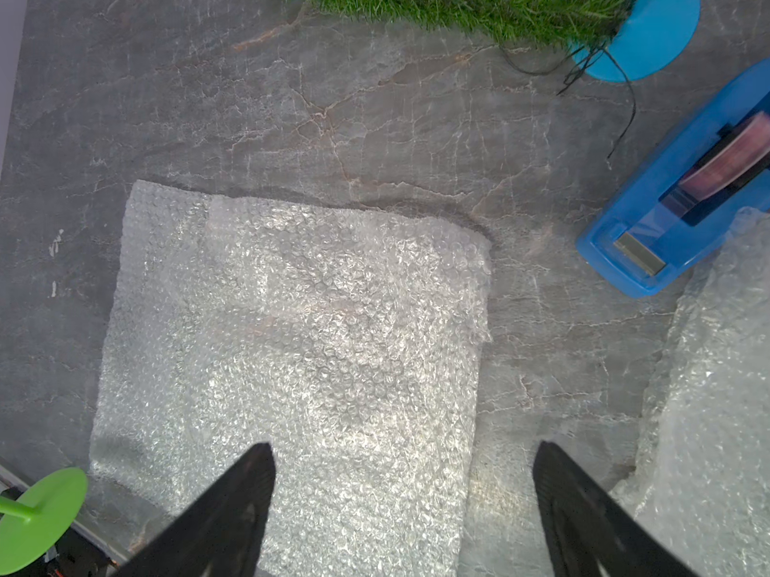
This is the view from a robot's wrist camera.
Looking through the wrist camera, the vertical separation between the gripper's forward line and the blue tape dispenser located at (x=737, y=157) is 7 cm up.
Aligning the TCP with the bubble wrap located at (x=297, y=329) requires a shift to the left.
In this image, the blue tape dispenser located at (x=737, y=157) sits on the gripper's right.
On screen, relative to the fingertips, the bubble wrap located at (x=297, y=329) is higher.
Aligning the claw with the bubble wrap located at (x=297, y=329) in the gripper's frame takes 9 cm left and 8 cm down.
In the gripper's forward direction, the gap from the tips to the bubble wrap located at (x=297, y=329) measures 18 cm.
